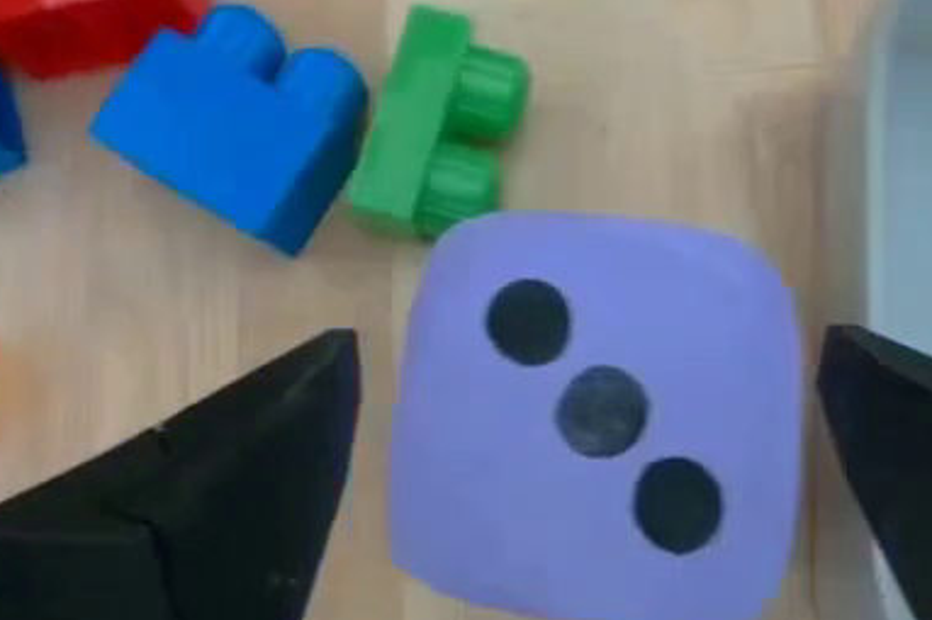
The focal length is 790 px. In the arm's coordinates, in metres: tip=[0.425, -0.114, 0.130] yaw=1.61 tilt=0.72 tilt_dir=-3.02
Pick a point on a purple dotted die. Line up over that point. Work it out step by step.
Purple dotted die: at (597, 460)
Going straight down, the gripper lands at: (583, 400)
Error right in the picture: about 0.003 m
Error up in the picture: about -0.011 m
Picture right, in the arm's axes = (cos(yaw), sin(yaw)) = (cos(1.61), sin(1.61)) = (-0.039, 0.999)
Picture up, in the arm's axes = (-sin(yaw), cos(yaw)) = (-0.999, -0.039)
Move = error right * picture right + error up * picture up = 0.003 * (-0.039, 0.999) + (-0.011) * (-0.999, -0.039) = (0.011, 0.003) m
New position = tip + move = (0.425, -0.114) + (0.011, 0.003) = (0.436, -0.111) m
Length of the move = sqrt(0.011^2 + 0.003^2) = 0.011 m
Lined up already (within 0.02 m)? 0.011 < 0.02, so yes
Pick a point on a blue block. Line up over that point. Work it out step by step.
Blue block: at (229, 117)
Going straight down, the gripper lands at: (583, 400)
Error right in the picture: about -0.097 m
Error up in the picture: about 0.085 m
Picture right, in the arm's axes = (cos(yaw), sin(yaw)) = (cos(1.61), sin(1.61)) = (-0.039, 0.999)
Picture up, in the arm's axes = (-sin(yaw), cos(yaw)) = (-0.999, -0.039)
Move = error right * picture right + error up * picture up = -0.097 * (-0.039, 0.999) + 0.085 * (-0.999, -0.039) = (-0.081, -0.100) m
New position = tip + move = (0.425, -0.114) + (-0.081, -0.100) = (0.344, -0.214) m
Length of the move = sqrt((-0.081)^2 + (-0.100)^2) = 0.129 m
Lined up already (within 0.02 m)? 0.129 >= 0.02, so no
